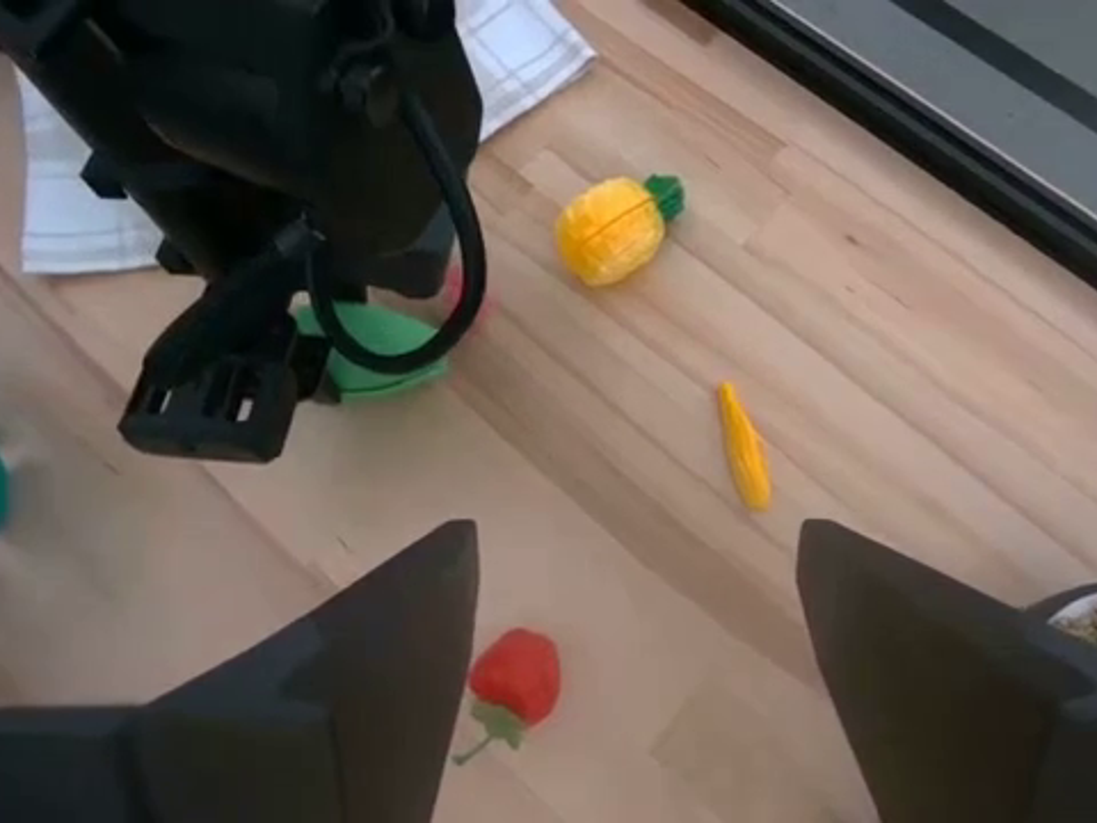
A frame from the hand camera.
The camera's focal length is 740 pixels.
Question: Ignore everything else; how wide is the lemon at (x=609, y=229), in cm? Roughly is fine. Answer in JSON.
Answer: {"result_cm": 5}

